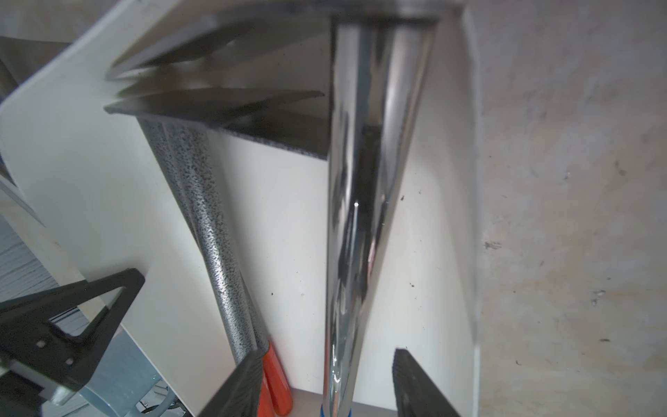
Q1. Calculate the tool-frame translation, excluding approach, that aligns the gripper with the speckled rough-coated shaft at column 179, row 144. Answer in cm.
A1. Left by 9.3 cm, then up by 6.2 cm.

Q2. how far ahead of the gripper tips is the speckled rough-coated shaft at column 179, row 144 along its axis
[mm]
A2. 82 mm.

